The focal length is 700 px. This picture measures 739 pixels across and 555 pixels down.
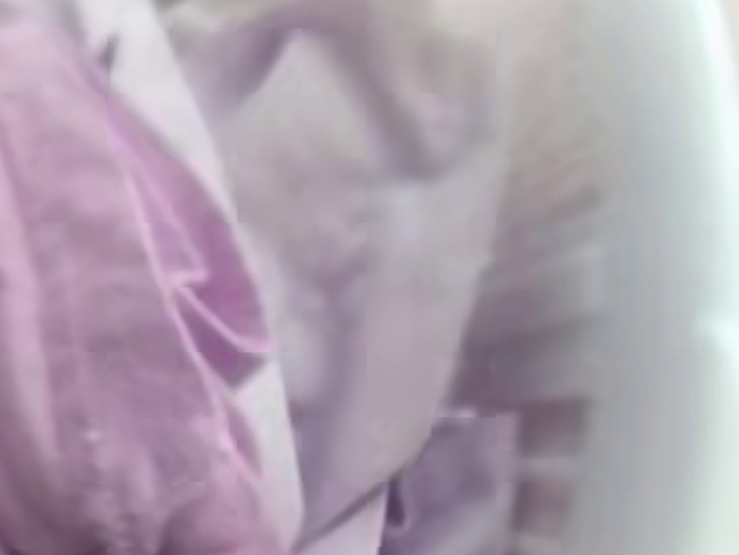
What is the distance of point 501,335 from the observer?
21.1 centimetres

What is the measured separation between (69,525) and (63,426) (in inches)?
0.58

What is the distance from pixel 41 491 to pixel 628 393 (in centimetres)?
12.3

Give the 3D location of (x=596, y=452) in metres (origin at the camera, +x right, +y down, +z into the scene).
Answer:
(0.056, 0.038, 0.157)

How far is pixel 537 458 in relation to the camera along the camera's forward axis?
177mm

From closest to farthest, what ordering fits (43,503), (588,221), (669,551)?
1. (43,503)
2. (669,551)
3. (588,221)

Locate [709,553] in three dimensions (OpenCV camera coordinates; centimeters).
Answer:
(7.3, 4.9, 12.2)

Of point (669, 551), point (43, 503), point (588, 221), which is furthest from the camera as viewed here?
point (588, 221)

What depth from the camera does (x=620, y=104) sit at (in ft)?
0.57

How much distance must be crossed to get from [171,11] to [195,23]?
0.01 meters

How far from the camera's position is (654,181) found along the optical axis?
157mm

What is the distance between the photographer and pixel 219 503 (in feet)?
0.32

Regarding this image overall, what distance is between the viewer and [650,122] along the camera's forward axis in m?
0.16

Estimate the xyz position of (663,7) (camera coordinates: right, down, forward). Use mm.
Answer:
(83, -71, 165)

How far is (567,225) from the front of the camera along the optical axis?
190 millimetres

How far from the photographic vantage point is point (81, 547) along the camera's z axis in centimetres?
8.7

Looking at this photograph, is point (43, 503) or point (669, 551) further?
point (669, 551)

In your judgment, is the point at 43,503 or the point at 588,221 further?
the point at 588,221

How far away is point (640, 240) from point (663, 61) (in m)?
0.05

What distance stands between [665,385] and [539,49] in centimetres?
11.8

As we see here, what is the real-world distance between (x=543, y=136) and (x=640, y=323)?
74mm

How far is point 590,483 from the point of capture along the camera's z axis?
0.508 ft
